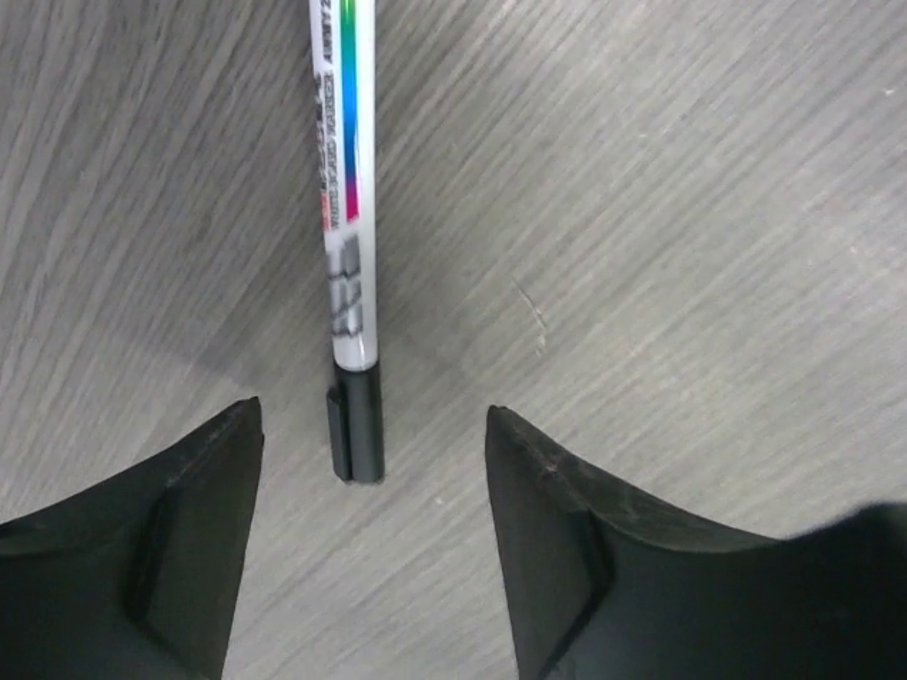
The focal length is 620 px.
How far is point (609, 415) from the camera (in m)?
0.166
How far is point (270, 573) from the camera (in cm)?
20.9
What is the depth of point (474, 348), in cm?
15.1
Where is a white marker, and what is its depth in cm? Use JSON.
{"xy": [345, 210], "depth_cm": 12.3}
